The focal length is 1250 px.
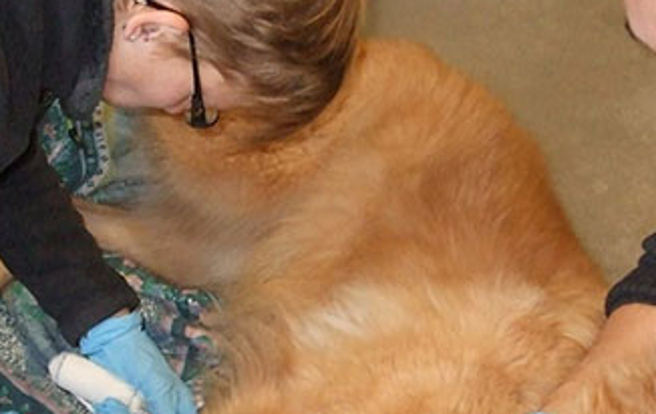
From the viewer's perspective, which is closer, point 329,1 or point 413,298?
point 329,1

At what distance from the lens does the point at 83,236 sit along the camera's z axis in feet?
7.19

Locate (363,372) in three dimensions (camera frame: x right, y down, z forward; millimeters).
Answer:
(64, 302, 2262)

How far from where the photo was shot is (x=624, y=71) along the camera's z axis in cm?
349

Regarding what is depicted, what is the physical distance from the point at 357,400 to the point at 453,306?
0.26 m

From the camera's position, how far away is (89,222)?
2.91 m

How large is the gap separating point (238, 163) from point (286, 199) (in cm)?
14

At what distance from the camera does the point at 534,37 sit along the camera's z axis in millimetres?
3574

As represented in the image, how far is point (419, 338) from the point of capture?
7.45ft

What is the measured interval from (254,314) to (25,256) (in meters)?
0.59

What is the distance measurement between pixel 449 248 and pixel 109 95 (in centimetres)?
99

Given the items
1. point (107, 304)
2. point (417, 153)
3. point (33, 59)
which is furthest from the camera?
point (417, 153)

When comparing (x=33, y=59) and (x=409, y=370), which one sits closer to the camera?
(x=33, y=59)

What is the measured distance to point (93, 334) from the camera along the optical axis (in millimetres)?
2237

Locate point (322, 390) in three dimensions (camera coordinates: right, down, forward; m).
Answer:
(-0.01, 0.34, 2.28)

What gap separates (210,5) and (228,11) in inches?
0.9

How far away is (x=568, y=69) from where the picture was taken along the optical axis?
3483mm

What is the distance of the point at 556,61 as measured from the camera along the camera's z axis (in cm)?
351

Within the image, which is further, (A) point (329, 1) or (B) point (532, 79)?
(B) point (532, 79)

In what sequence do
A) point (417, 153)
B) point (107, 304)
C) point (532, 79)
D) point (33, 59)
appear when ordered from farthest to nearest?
point (532, 79), point (417, 153), point (107, 304), point (33, 59)

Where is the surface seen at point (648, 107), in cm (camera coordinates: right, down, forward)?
(85, -26, 339)

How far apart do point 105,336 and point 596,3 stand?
203cm

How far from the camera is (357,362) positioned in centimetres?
228
